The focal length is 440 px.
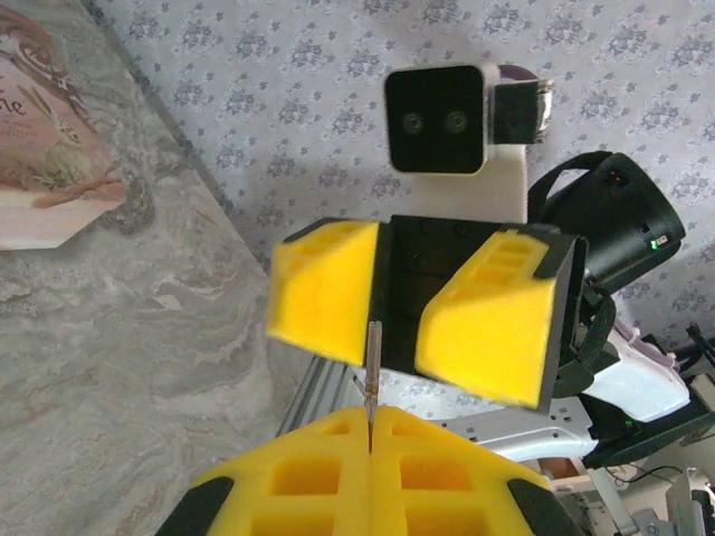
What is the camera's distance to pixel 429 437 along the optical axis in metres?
0.076

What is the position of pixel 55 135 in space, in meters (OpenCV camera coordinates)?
(-0.233, -0.101, 0.328)

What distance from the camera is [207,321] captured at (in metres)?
0.515

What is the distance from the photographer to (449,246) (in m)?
0.178

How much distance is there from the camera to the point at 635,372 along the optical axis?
35.0 cm

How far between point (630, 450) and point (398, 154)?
0.405 metres

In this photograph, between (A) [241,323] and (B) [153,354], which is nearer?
(B) [153,354]

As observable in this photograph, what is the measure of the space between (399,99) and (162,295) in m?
0.389

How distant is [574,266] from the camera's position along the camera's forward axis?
16.5 cm

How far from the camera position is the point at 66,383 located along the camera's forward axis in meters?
0.333

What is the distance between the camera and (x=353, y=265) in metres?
0.147

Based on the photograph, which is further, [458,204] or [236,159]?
[236,159]

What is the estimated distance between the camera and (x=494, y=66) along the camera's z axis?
6.45 inches

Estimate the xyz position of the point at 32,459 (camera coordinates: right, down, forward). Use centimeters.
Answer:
(-22.0, 12.7, 28.9)

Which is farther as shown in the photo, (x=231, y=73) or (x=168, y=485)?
(x=231, y=73)

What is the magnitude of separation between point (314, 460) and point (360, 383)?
76.1 centimetres

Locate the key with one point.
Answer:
(370, 363)

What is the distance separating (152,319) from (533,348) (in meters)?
0.422
